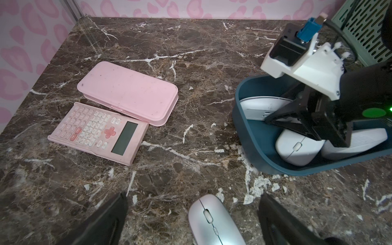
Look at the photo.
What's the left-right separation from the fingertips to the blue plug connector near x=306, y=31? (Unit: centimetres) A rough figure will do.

12 cm right

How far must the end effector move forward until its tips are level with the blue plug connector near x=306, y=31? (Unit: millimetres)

107 mm

